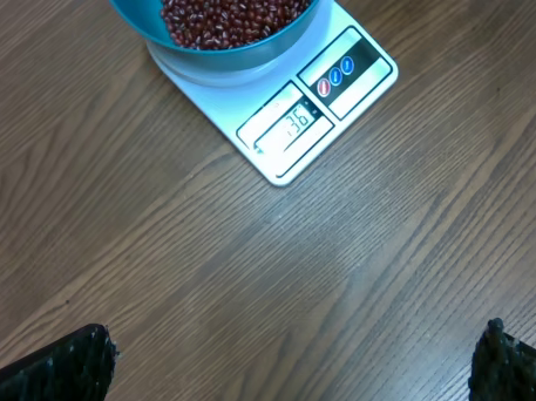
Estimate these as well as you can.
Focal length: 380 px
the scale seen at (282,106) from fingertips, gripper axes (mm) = left by 14, up by 10, forward by 264
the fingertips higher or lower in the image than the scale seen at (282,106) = lower
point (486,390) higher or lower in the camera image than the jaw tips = lower
